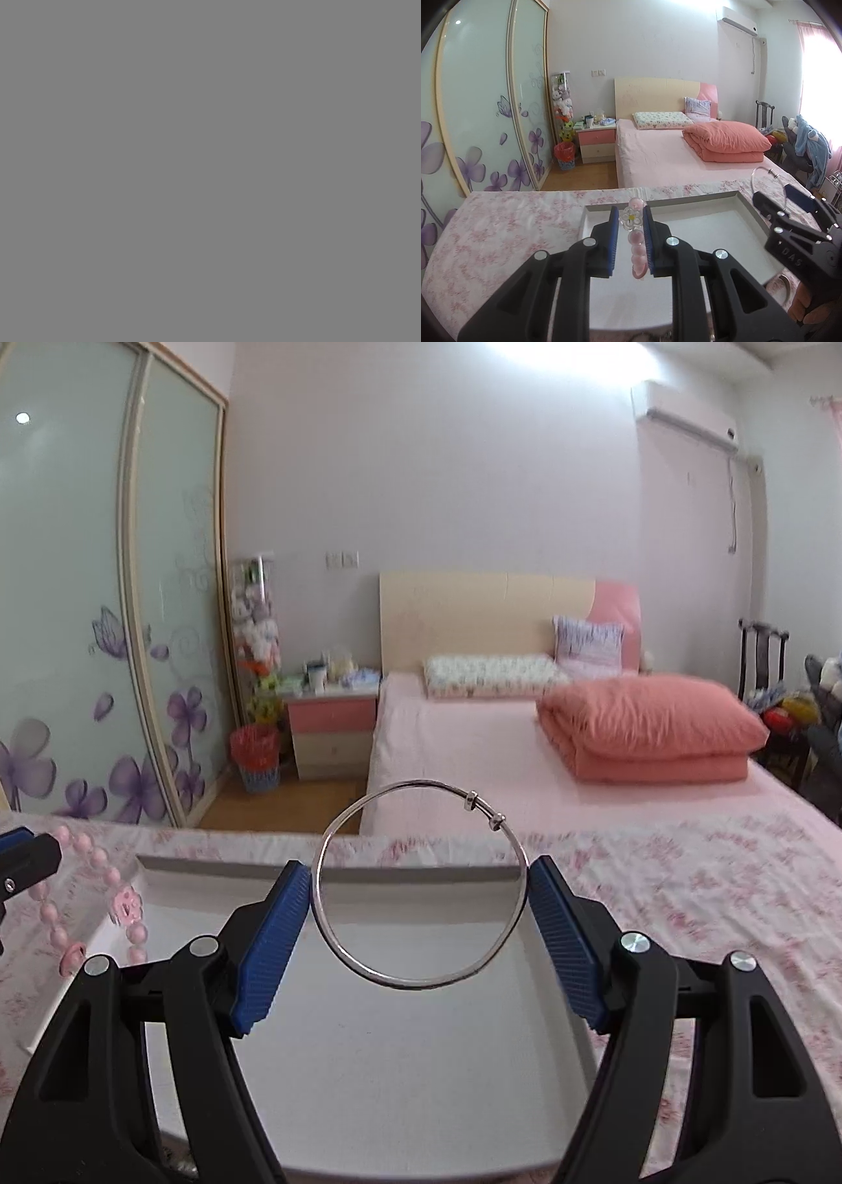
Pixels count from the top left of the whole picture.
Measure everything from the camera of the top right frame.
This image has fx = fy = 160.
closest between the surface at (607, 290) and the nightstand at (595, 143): the surface at (607, 290)
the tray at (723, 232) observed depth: 0.25m
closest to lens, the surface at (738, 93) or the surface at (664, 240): the surface at (664, 240)
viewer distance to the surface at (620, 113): 1.99m
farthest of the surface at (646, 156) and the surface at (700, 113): the surface at (700, 113)
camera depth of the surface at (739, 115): 2.26m
